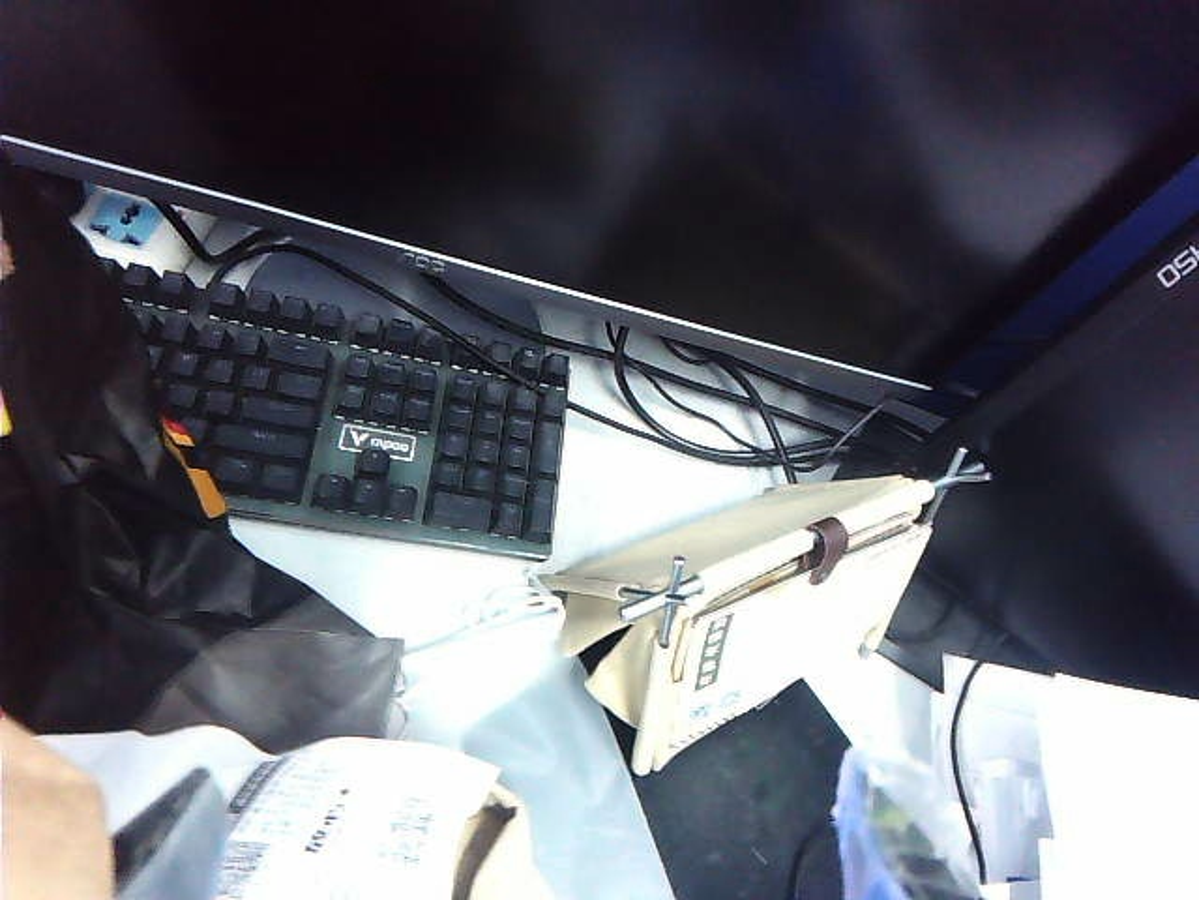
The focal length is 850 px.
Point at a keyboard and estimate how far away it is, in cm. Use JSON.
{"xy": [326, 420], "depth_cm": 50.2}
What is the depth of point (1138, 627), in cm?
53.3
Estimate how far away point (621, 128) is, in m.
0.372
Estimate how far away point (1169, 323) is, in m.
0.386
